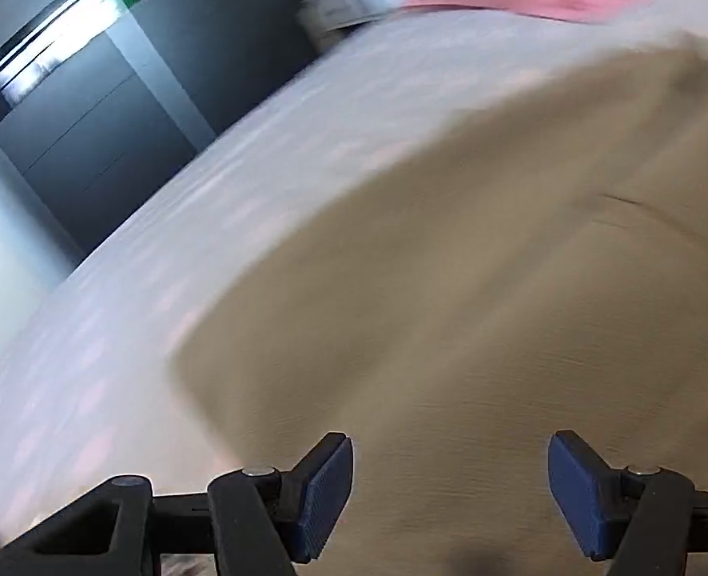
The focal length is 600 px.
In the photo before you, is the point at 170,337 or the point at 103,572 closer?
the point at 103,572

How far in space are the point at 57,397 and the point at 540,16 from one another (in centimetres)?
101.3

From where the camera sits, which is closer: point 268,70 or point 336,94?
point 336,94

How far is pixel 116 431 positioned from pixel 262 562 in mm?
667

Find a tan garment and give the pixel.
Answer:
(531, 266)

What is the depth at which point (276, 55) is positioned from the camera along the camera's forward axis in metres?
2.448

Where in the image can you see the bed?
[147, 216]

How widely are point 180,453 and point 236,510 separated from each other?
492 mm

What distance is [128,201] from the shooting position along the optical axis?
2.416 meters

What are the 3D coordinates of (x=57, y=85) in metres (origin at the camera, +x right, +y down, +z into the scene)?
(-1.257, -0.826, 2.160)

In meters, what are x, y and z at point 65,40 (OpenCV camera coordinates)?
(-1.224, -1.001, 2.107)

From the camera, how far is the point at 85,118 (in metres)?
2.248

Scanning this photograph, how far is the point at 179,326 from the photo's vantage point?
2.531 feet

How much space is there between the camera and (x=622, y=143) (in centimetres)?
38.9

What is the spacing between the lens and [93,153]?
7.562ft

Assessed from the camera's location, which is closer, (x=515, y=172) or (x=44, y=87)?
(x=515, y=172)

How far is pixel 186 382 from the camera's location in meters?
0.446

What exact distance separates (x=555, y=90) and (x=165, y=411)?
51.0 cm

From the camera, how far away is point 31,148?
2.196m
